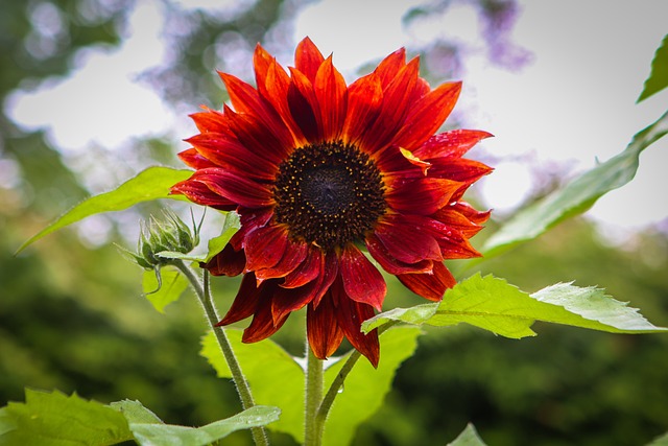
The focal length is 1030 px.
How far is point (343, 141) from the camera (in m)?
0.467
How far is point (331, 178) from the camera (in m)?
0.477
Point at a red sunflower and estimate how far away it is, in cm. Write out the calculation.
Location: (335, 191)
Edges: (269, 335), (391, 53)
Size in the image = sqrt((391 - 269)^2 + (335 - 53)^2) = 307 px
Real size ≈ 13.3 cm
Distance = focal length * real size / size in the image = 1030 * 13.3 / 307 = 44.6 cm
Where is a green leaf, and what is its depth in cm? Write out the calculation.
Location: (121, 197)
Edges: (17, 252), (190, 170)
Size in the image = sqrt((190 - 17)^2 + (252 - 170)^2) = 191 px
Real size ≈ 8.1 cm
Distance = focal length * real size / size in the image = 1030 * 8.1 / 191 = 43.7 cm
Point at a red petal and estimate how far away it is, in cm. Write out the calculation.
Location: (392, 109)
Edges: (371, 151), (416, 60)
Size in the image = sqrt((416 - 371)^2 + (151 - 60)^2) = 102 px
Real size ≈ 4.5 cm
Distance = focal length * real size / size in the image = 1030 * 4.5 / 102 = 45.4 cm
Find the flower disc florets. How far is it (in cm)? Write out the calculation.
Location: (329, 194)
Edges: (273, 192), (383, 196)
Size in the image = sqrt((383 - 273)^2 + (196 - 192)^2) = 110 px
Real size ≈ 5.0 cm
Distance = focal length * real size / size in the image = 1030 * 5.0 / 110 = 46.8 cm
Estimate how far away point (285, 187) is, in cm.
46.9
